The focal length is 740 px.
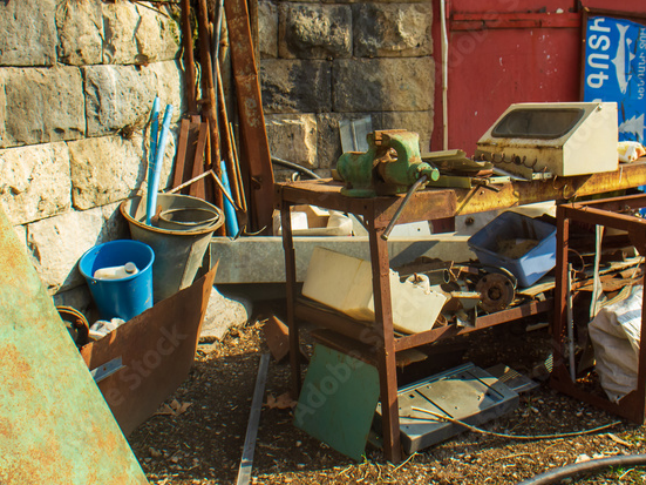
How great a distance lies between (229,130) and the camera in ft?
18.1

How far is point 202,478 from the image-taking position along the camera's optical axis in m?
3.38

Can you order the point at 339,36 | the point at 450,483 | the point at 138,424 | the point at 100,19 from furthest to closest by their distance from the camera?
the point at 339,36
the point at 100,19
the point at 138,424
the point at 450,483

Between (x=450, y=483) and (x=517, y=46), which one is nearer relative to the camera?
(x=450, y=483)

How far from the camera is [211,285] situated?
484cm

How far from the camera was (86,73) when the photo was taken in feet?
14.9

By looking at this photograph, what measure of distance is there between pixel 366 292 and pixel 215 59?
2686 millimetres

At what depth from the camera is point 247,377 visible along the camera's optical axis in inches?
172

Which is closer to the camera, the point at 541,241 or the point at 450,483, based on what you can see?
the point at 450,483

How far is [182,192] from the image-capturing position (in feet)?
17.4

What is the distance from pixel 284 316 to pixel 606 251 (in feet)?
7.45

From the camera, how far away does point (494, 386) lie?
3.78 meters

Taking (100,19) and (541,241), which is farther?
(100,19)

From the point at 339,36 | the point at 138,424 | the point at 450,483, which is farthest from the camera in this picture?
the point at 339,36

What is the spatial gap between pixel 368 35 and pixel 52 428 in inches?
150

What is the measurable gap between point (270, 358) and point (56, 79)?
2.01 metres

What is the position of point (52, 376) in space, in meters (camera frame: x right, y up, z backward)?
(-0.94, -0.46, -2.75)

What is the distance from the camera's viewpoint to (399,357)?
3.56 meters

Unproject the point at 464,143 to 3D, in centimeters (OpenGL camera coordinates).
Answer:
(118, 82, -600)

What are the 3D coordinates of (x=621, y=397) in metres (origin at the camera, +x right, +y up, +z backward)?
(1.48, -0.77, -3.55)

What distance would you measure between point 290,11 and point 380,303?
3.07 metres

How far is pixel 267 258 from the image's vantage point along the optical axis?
5207 mm

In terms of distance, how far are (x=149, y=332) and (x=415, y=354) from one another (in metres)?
1.37
